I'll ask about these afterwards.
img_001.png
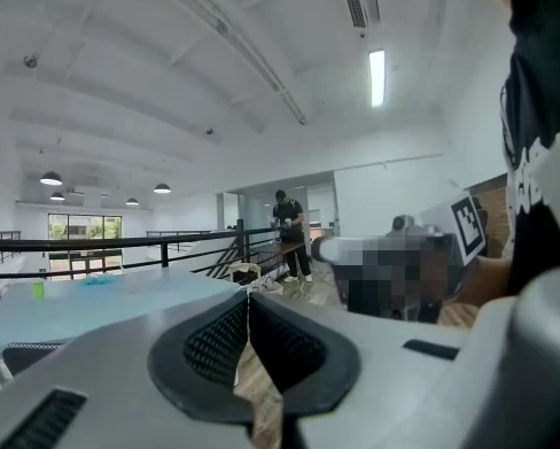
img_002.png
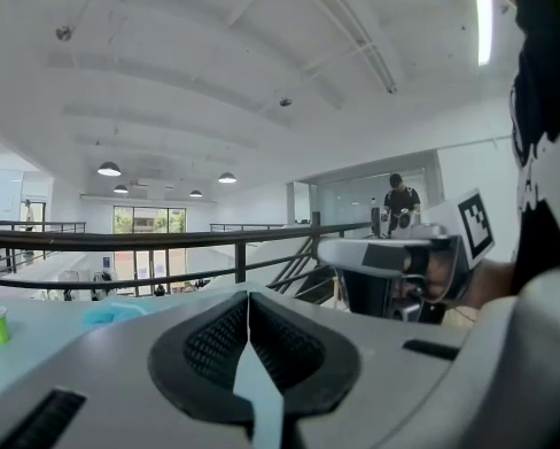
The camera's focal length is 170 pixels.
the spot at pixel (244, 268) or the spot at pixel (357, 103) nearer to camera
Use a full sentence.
From the camera's viewpoint, the closer of the spot at pixel (244, 268) and the spot at pixel (357, 103) is the spot at pixel (244, 268).

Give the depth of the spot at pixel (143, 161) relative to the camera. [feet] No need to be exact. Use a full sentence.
Relative to the camera, the spot at pixel (143, 161) sits at a depth of 16 ft.

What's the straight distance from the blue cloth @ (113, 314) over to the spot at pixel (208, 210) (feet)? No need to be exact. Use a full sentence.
Taking depth into account, the blue cloth @ (113, 314) and the spot at pixel (208, 210) are 20 ft apart.

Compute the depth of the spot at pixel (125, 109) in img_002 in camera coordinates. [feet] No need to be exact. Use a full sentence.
Seen from the camera, the spot at pixel (125, 109) in img_002 lies at a depth of 9 ft.

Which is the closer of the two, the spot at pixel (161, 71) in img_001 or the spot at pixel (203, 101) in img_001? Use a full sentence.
In the comparison between the spot at pixel (161, 71) in img_001 and the spot at pixel (203, 101) in img_001, the closer to the camera is the spot at pixel (161, 71) in img_001.

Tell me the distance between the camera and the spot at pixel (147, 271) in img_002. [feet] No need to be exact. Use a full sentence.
Measured from the camera, the spot at pixel (147, 271) in img_002 is 22 ft away.

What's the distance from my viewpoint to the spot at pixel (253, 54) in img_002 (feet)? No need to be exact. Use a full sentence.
The estimated depth of the spot at pixel (253, 54) in img_002 from the camera is 7 ft.

